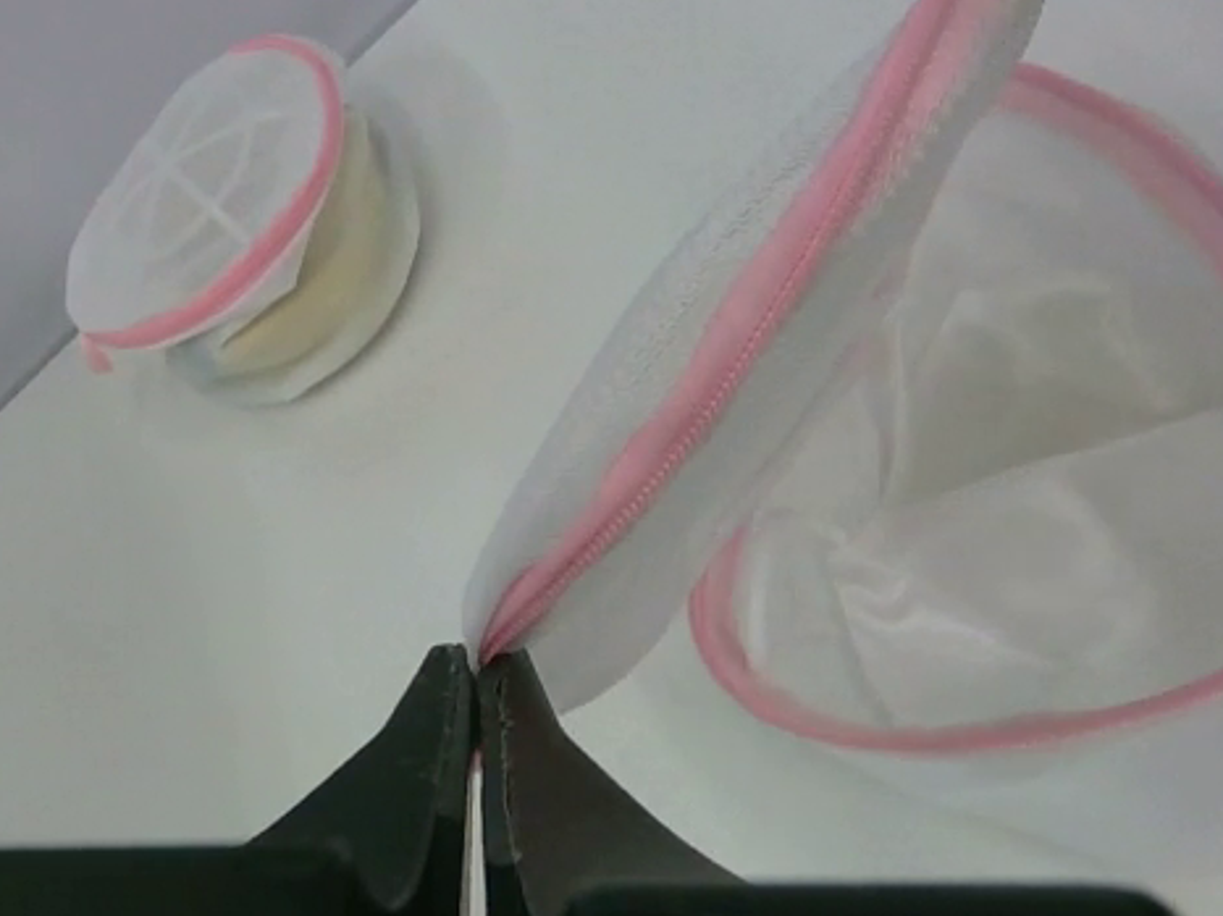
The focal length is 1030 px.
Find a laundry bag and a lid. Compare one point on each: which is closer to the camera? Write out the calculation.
Laundry bag: at (940, 421), depth: about 34.6 cm
Lid: at (187, 248), depth: about 43.1 cm
Compare the depths: 34.6 < 43.1
Closer: laundry bag
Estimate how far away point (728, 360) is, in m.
0.136
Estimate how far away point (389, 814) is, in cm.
8.5
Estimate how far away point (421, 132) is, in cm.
52.6
